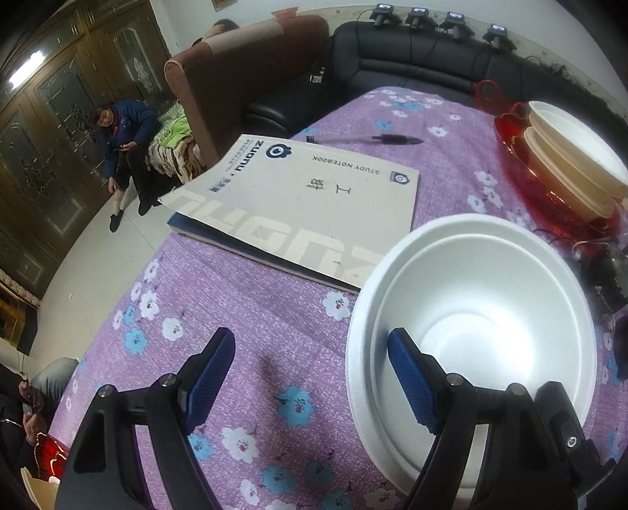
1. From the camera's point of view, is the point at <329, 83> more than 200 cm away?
No.
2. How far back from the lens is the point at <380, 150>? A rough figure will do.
22 cm.
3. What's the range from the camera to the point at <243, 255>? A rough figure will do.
17 cm.
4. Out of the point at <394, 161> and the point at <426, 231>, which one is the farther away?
The point at <394, 161>.
